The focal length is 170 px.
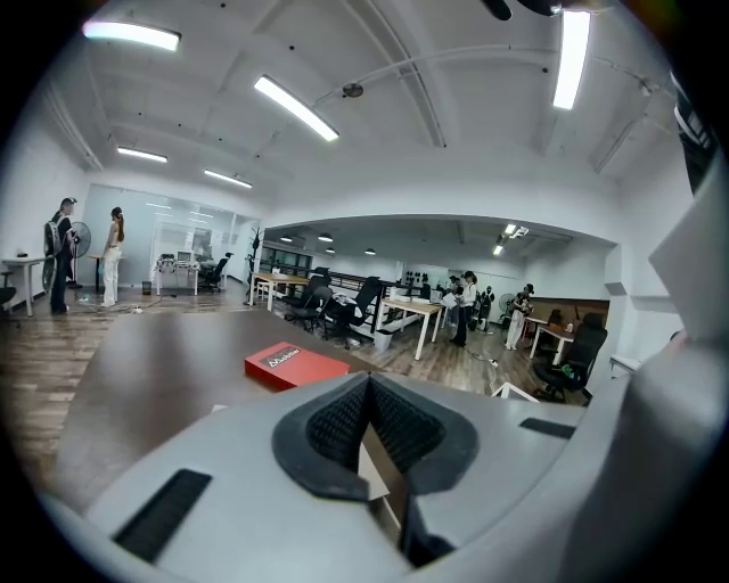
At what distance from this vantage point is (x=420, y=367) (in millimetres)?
2084

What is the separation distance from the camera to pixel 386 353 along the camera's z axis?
238.6cm

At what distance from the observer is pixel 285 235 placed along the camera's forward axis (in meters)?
4.627

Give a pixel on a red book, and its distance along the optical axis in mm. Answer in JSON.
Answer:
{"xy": [294, 366], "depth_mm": 415}

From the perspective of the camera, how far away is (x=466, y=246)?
4.433m

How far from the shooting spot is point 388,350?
2.519 metres

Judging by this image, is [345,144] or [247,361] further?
[345,144]

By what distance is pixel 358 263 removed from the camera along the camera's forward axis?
15.894 ft

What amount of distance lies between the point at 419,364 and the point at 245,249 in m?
5.686

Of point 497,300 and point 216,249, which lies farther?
point 497,300

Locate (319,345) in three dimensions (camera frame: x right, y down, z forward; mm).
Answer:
(-180, 215, 657)

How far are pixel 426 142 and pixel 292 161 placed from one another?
2.889m

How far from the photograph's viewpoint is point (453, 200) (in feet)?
6.640

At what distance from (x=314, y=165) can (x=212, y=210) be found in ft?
9.843

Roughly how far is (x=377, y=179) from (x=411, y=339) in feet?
9.760

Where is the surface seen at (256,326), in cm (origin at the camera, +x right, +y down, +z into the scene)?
(-48.9, 15.7, 69.8)

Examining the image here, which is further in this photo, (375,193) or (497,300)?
(497,300)

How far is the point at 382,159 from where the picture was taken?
256.4 cm
